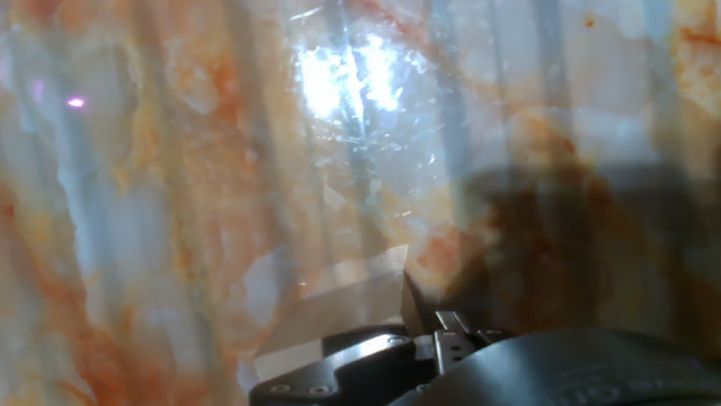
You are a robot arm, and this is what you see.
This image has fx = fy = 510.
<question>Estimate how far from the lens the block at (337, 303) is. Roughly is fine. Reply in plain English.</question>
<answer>Looks like 232 mm.</answer>
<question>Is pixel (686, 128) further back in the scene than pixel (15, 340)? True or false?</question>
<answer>False.</answer>
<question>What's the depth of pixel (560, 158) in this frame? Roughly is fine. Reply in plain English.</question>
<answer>That's 229 mm.</answer>
